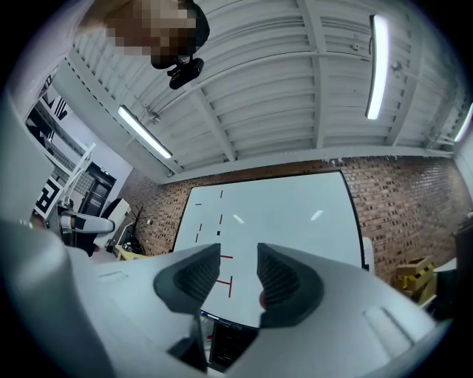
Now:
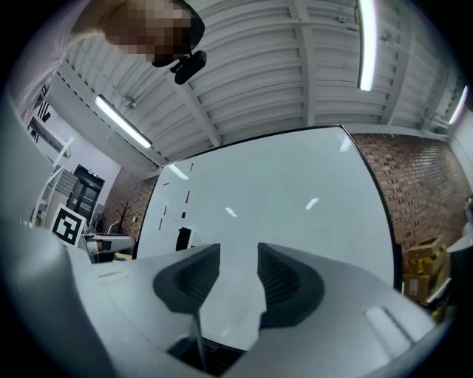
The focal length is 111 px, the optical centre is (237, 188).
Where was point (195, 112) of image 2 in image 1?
[214, 129]
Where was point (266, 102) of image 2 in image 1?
[280, 125]
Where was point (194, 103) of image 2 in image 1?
[214, 122]
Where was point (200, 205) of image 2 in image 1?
[232, 227]
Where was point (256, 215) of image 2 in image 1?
[273, 238]
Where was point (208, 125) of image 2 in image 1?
[224, 141]
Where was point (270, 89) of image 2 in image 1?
[284, 114]
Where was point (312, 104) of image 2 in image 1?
[322, 127]
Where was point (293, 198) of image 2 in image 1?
[296, 230]
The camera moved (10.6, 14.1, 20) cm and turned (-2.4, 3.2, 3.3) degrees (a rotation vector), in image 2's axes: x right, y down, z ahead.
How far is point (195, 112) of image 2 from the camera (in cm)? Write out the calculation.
In image 1: (214, 129)
Lens distortion: too large to triangulate
Depth ≈ 132.9 cm
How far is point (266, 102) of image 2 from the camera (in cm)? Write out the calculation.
In image 1: (280, 125)
Lens distortion: too large to triangulate
Depth ≈ 133.6 cm
